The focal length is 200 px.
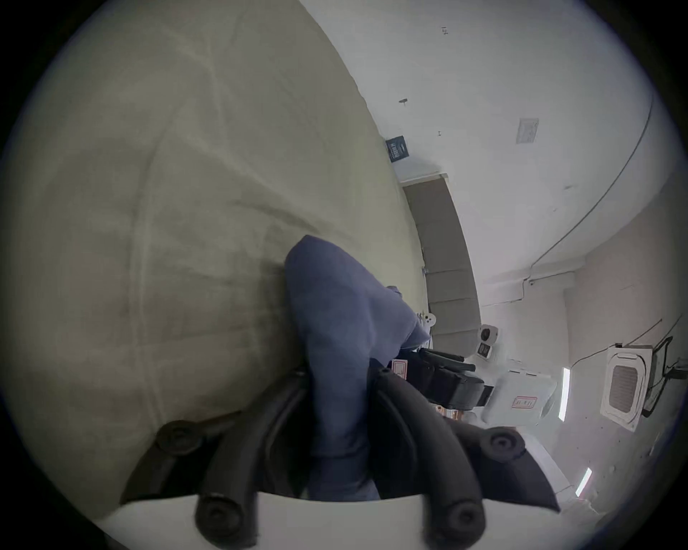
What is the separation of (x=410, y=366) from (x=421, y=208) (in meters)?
1.138

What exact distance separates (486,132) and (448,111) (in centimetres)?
31.5

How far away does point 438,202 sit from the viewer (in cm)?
111.2

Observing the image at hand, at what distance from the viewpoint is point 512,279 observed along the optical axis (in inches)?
151.68

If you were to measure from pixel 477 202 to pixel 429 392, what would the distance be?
1.881 meters

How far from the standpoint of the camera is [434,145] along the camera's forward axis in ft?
3.209

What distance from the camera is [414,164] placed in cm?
114.8

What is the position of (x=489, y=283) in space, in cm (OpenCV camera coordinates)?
(359.7, 18.6, 422.0)

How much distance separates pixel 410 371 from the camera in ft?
0.652

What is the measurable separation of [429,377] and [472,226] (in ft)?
7.330

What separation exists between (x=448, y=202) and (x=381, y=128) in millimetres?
591

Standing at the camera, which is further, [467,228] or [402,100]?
[467,228]

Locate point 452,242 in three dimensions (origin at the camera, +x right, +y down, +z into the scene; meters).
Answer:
(0.600, -0.186, 1.023)

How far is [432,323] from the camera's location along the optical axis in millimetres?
862

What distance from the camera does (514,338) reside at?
3.736 m

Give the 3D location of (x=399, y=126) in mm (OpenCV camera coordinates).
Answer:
(295, -801, 870)

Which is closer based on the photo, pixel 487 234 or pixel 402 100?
pixel 402 100

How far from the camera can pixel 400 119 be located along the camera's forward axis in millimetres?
824

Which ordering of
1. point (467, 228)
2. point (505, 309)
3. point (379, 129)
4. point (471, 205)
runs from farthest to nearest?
point (505, 309) > point (467, 228) > point (471, 205) > point (379, 129)

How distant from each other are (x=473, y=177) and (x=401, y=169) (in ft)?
1.940

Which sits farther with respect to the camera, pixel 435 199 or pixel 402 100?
pixel 435 199

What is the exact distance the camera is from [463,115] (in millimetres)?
736

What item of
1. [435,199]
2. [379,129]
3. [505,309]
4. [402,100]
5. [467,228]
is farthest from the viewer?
[505,309]
